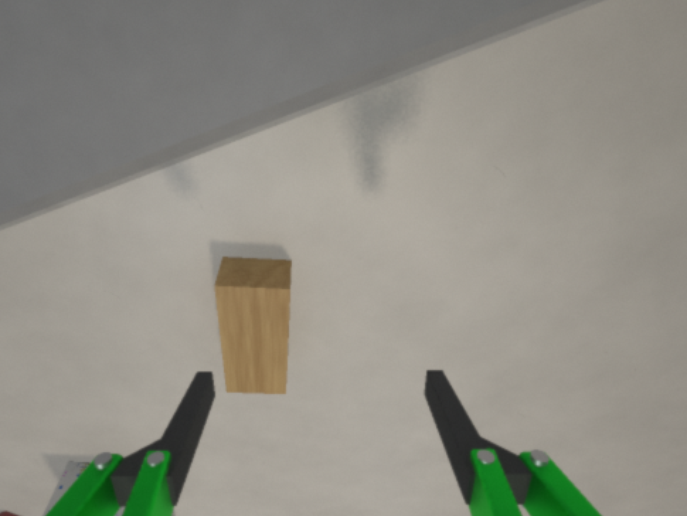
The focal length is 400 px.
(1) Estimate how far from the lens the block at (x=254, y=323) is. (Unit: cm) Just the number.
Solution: 22.7
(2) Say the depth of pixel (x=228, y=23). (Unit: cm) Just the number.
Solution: 93.1
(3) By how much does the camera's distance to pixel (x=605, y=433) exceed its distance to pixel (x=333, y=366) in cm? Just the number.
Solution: 7.6
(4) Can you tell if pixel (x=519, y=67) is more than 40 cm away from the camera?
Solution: No.
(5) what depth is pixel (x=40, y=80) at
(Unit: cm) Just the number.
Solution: 96.4
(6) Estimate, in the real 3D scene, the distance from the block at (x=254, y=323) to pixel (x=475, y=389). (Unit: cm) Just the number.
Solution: 19.0
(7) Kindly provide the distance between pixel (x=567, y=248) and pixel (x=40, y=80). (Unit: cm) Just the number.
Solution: 121.9
